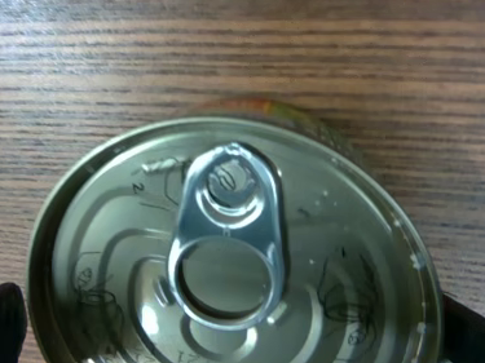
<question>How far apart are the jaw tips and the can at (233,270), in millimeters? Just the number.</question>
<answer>25</answer>
